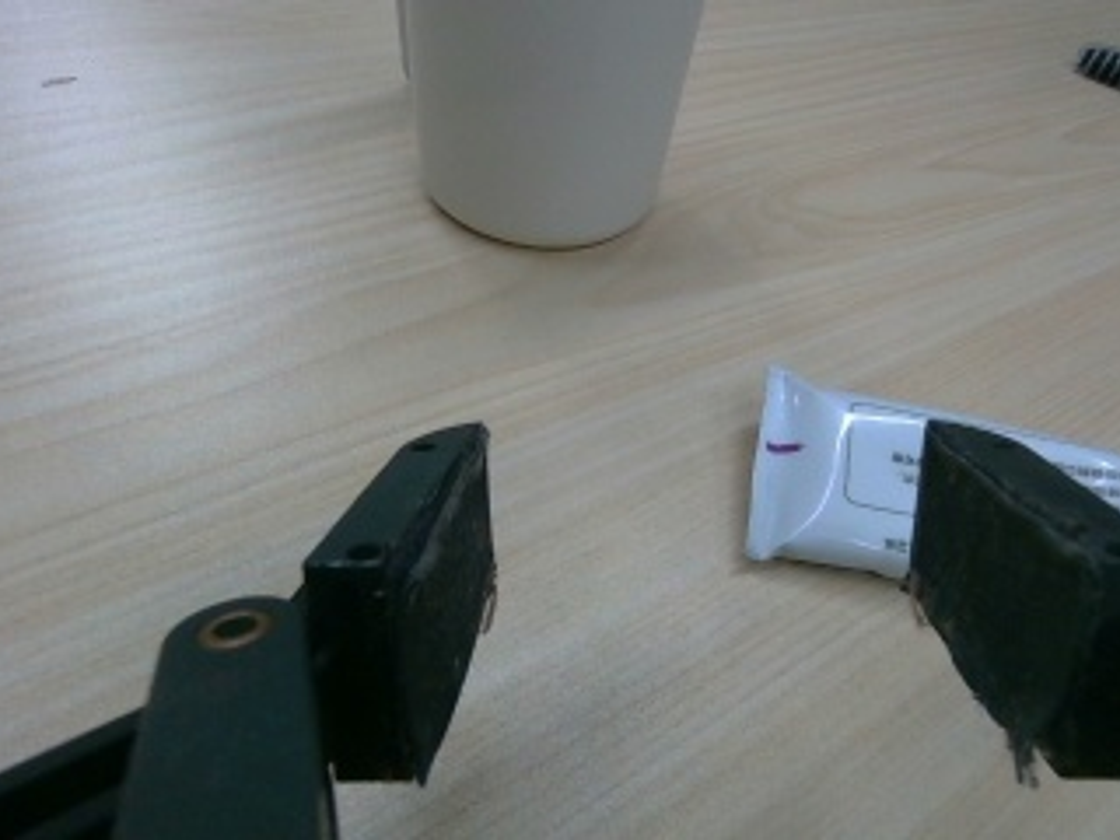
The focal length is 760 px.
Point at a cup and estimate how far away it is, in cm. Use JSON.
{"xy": [547, 78], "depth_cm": 16.8}
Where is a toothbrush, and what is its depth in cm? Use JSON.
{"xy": [1111, 64], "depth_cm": 36.3}
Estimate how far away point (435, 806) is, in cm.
11.3
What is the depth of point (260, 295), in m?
0.18
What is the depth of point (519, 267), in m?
0.20
